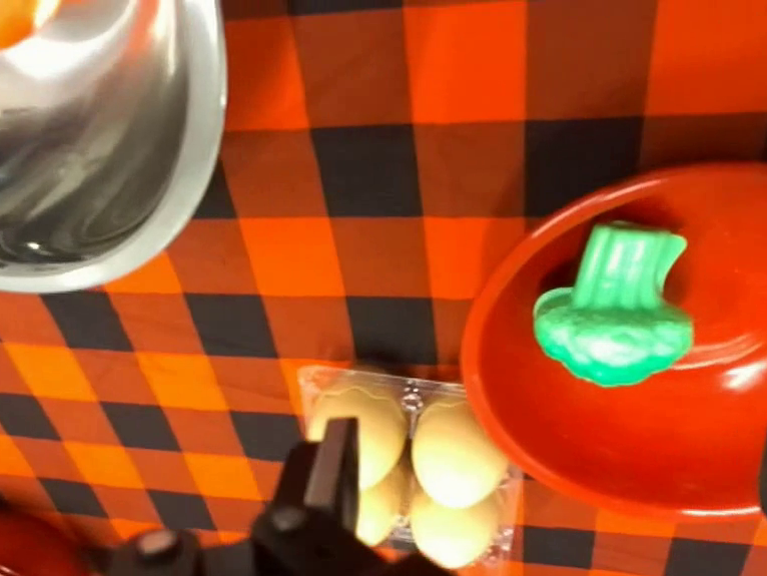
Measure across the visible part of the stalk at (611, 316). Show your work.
Actual size ≈ 5.8 cm
Edge pixels: (605, 224), (617, 385)
Size in the image = √((617 − 605)² + (385 − 224)²) = 161 px
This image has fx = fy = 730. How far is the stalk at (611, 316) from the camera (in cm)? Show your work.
Distance = focal length × actual size ÷ size in the image = 730 × 5.8 ÷ 161 = 26.3 cm
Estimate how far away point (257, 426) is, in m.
0.404
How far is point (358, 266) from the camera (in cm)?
31.7
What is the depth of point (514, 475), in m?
0.343
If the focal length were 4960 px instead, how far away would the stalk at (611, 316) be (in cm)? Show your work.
Distance = focal length × actual size ÷ size in the image = 4960 × 5.8 ÷ 161 = 178.7 cm
